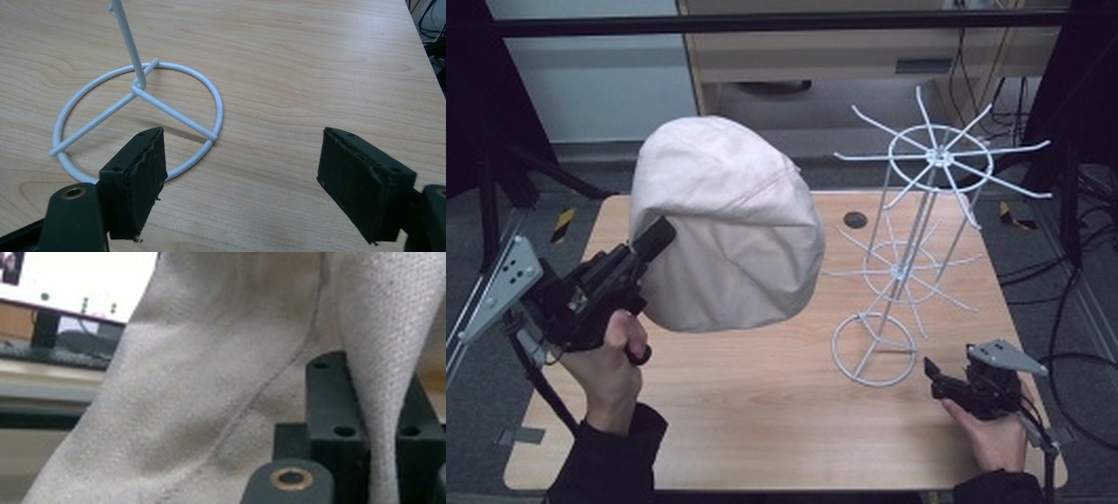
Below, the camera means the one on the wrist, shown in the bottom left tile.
Depth to point (389,396), please.
A) 0.09 meters
B) 0.31 meters
C) 0.20 meters
D) 0.13 meters
A
Point (3,289) from point (389,396), distance?
A) 1.90 meters
B) 3.06 meters
A
Give me the range from the camera to point (32,342).
A) 1.98 meters
B) 0.66 meters
C) 3.44 meters
D) 1.14 meters
A
Identify whichever of point (42,425) and point (1,468) lies farther from the camera.
A) point (1,468)
B) point (42,425)
A
How far does the camera sit from point (3,289)?
A) 1.82 meters
B) 3.44 meters
C) 6.52 meters
A
